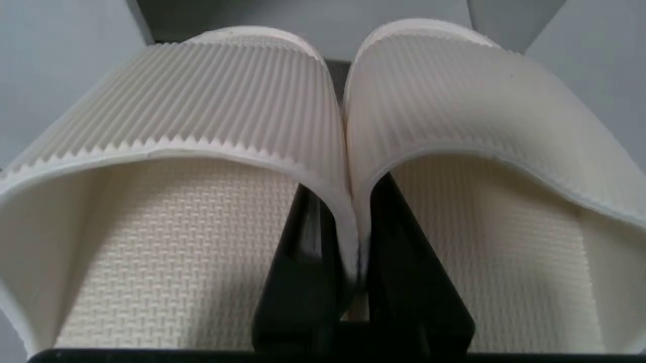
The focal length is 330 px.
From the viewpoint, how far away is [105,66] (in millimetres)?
257

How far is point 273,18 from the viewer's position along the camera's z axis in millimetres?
333
